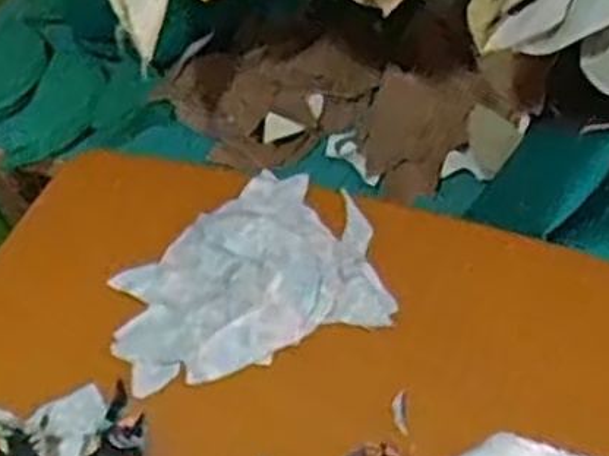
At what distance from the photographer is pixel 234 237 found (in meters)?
0.71

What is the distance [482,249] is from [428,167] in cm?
17.6

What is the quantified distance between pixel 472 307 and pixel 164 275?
215 millimetres

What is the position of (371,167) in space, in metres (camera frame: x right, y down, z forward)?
(0.058, -0.053, 0.868)

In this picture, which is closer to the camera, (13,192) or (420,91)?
(420,91)

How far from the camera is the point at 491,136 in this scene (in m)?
0.83

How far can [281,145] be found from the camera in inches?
33.65

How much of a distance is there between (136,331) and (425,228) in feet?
0.67

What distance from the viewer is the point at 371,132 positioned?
0.87 m

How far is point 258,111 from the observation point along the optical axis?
86.2cm

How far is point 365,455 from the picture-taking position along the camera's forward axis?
60.4 cm

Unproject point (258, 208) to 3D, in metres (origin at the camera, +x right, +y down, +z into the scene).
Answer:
(-0.032, -0.015, 0.719)

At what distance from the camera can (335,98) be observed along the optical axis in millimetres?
891

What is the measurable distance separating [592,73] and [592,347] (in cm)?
19.5

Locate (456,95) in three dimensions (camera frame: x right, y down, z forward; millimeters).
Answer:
(133, -116, 861)

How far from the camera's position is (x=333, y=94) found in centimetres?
89.5

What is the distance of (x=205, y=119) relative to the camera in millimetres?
887

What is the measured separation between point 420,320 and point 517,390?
0.287ft

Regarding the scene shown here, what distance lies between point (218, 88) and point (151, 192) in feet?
0.39

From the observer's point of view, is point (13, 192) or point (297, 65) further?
point (13, 192)
